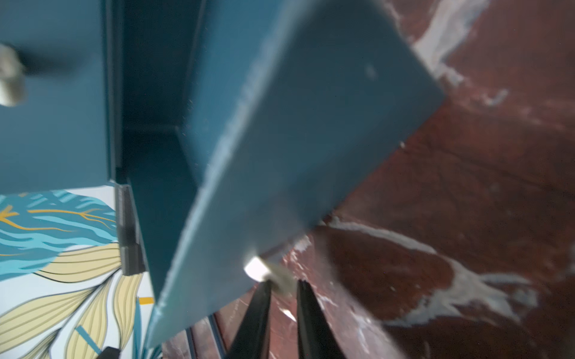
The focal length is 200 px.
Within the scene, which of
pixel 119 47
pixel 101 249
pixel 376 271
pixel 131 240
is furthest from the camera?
pixel 101 249

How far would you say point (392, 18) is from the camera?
0.250ft

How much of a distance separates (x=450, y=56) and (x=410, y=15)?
0.070 ft

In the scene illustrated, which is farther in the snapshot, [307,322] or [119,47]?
[119,47]

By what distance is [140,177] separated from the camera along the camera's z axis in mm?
189

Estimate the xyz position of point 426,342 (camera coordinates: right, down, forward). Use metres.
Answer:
(0.053, 0.056, 0.074)

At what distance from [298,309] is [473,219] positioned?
67mm

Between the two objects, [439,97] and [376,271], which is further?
[376,271]

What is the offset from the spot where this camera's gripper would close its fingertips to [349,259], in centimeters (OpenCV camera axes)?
(3.1, -1.4, 0.0)

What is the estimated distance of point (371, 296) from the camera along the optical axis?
0.289 feet

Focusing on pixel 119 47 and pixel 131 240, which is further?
pixel 131 240

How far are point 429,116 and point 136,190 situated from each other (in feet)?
0.700

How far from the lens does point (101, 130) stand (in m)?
0.140

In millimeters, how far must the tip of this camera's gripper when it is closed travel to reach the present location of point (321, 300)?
28

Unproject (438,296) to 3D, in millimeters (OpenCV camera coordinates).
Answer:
(54, 39, 70)

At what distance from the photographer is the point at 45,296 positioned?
412 millimetres

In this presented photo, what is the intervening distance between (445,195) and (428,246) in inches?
0.71

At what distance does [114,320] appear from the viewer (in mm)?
476

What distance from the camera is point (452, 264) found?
6.7cm

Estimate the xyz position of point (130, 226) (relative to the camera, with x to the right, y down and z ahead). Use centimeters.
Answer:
(-28.4, 8.7, 37.9)

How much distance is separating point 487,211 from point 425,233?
18 mm

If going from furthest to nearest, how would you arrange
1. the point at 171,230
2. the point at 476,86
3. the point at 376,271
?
1. the point at 171,230
2. the point at 376,271
3. the point at 476,86

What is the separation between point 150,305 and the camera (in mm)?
525

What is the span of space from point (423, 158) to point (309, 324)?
0.066 meters

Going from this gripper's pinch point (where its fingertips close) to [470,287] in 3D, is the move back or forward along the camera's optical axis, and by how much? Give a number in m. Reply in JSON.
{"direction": "back", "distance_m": 0.031}

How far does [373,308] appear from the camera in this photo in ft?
0.288

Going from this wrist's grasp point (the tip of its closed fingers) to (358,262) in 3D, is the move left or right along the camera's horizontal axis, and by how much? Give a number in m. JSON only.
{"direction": "right", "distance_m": 0.034}
